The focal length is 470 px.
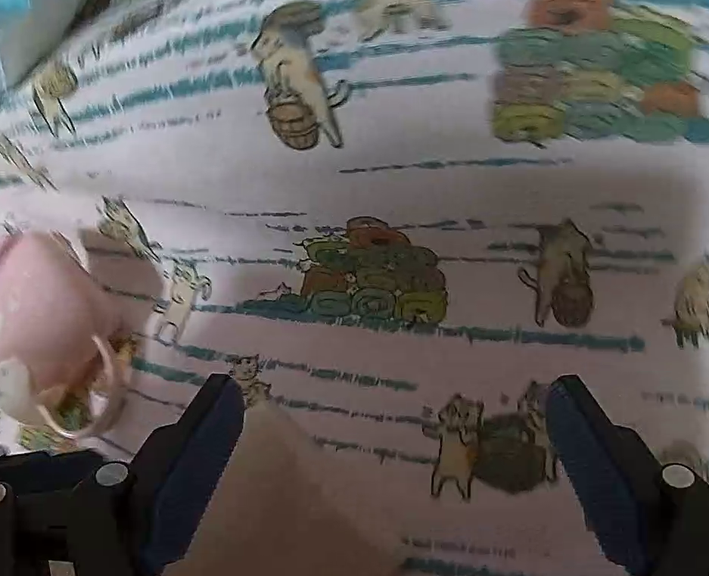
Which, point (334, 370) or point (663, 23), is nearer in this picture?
point (663, 23)

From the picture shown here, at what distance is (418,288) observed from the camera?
21.6 cm

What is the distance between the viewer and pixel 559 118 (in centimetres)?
13.3

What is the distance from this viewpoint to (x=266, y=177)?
185 mm

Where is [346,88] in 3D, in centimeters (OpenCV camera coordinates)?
(-0.3, -6.5, 14.4)

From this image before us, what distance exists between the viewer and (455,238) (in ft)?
0.624

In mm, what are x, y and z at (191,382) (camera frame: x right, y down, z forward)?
(-86, 50, 230)

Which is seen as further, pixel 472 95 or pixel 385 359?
pixel 385 359

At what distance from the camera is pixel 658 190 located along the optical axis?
143 millimetres

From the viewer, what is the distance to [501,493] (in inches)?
6.24

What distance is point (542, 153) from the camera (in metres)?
0.146

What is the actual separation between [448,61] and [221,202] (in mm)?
123

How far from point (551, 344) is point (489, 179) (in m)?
0.078

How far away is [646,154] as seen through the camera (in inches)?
5.24

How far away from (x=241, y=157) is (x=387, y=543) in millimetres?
162

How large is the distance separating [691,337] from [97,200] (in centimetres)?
31.7

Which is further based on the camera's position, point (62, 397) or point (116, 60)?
point (62, 397)
